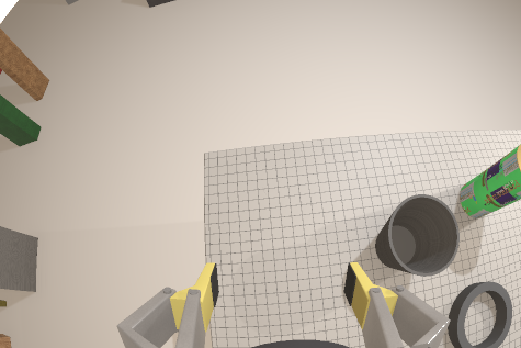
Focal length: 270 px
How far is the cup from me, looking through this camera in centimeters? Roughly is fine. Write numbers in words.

Thirty centimetres.

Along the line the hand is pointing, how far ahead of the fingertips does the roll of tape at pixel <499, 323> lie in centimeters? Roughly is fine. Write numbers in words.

Four centimetres.

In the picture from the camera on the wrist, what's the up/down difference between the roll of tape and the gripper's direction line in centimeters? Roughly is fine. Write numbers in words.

Fourteen centimetres down.

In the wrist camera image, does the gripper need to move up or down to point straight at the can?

Up.

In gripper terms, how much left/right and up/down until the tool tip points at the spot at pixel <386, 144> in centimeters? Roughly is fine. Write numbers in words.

Fifteen centimetres right and seven centimetres up.

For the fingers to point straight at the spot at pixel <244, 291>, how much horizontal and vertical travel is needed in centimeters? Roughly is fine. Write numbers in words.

Four centimetres left and nine centimetres down.

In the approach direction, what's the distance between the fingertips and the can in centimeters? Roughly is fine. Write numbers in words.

Six centimetres.

